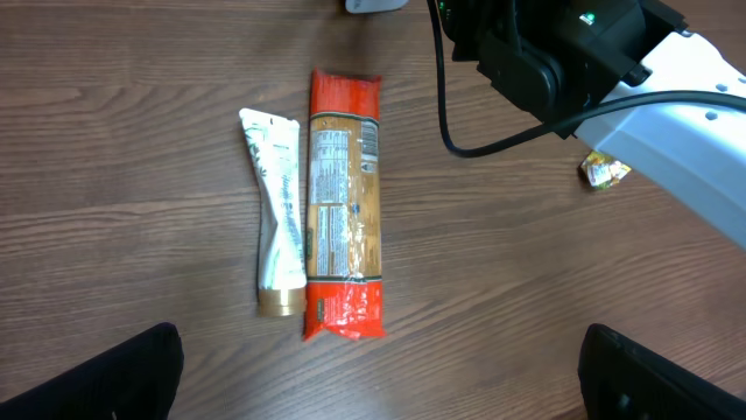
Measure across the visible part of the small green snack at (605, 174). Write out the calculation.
Physical size ≈ 5.6 cm
Opposite edges: (582, 162), (618, 182)
Size in the image = √((618 − 582)² + (182 − 162)²) = 41 px
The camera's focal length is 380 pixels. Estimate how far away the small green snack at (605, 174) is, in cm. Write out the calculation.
Depth = focal length × physical size / size in the image = 380 × 5.6 / 41 = 51.9 cm
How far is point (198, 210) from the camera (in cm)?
40.0
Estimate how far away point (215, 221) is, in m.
0.404
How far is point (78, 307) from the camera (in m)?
0.359
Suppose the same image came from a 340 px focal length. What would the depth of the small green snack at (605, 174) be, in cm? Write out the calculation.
Depth = focal length × physical size / size in the image = 340 × 5.6 / 41 = 46.4 cm
